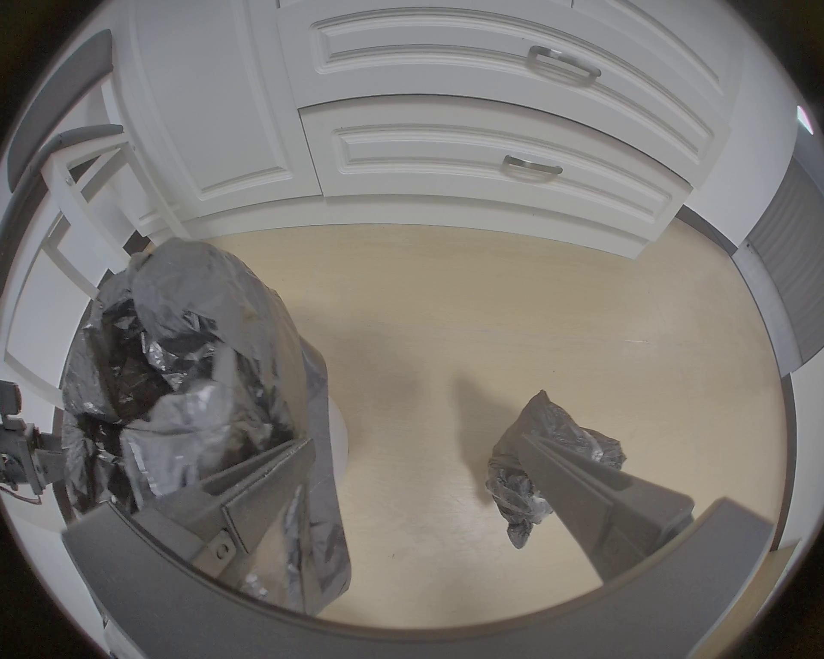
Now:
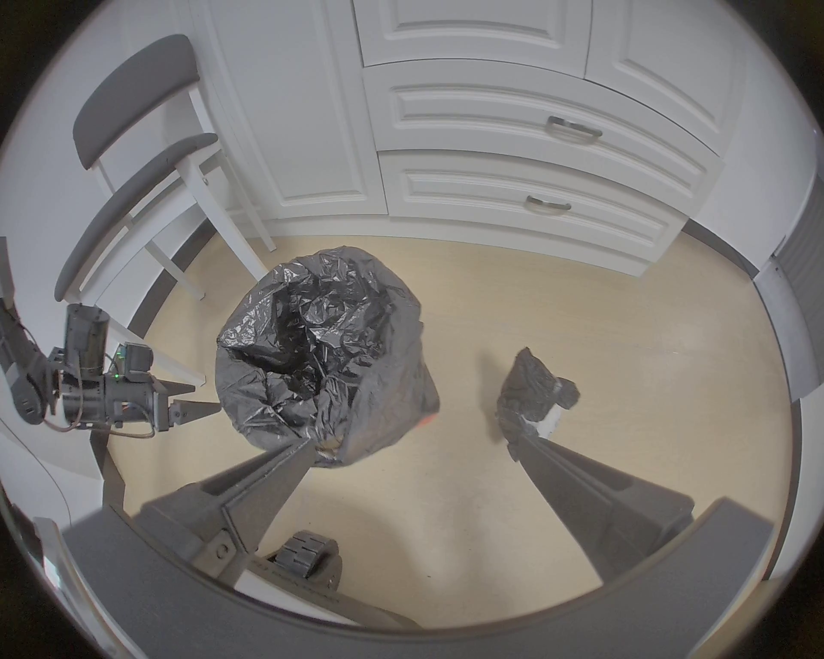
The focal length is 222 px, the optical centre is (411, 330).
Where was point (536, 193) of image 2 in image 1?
[517, 151]
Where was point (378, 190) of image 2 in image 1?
[306, 162]
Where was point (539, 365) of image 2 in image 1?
[565, 420]
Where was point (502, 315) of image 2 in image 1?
[482, 317]
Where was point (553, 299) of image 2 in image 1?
[545, 291]
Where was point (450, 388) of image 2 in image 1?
[416, 435]
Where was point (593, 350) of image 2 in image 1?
[601, 354]
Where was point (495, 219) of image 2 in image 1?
[463, 191]
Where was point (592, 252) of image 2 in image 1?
[584, 230]
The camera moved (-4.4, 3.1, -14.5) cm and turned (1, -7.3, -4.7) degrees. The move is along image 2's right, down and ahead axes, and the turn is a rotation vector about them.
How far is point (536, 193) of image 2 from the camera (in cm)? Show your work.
Match in image 1: (517, 151)
Lens distortion: too large to triangulate
Depth ≈ 41.5 cm
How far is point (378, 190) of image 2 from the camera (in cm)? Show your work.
Match in image 1: (306, 162)
Lens distortion: too large to triangulate
Depth ≈ 50.6 cm
